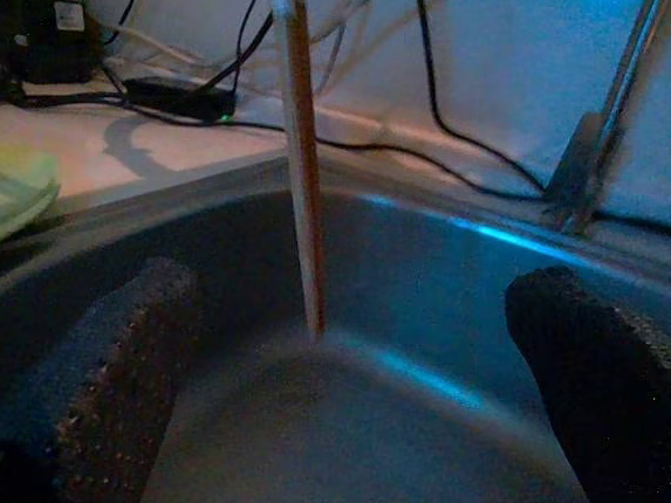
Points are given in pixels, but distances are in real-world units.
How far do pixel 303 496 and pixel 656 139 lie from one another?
0.382 m

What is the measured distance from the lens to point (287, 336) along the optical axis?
0.439m

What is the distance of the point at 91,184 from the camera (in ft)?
1.137

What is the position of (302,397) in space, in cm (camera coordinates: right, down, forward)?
(-2.9, 12.5, 40.6)

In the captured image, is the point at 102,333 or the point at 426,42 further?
the point at 426,42

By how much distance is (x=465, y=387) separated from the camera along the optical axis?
1.340 ft

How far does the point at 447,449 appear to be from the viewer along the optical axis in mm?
380

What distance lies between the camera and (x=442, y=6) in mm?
411

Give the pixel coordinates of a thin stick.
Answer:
[300,158]

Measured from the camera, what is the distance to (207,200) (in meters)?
0.353

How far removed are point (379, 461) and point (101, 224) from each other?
0.871ft

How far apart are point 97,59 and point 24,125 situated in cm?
25.9

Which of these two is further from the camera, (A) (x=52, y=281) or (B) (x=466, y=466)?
(B) (x=466, y=466)

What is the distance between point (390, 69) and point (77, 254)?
1.109ft

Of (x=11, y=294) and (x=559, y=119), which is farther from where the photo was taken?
(x=559, y=119)

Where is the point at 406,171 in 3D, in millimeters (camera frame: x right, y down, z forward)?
(69, -79, 459)

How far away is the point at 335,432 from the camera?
1.249 ft

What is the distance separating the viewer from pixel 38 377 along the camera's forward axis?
6.0 cm
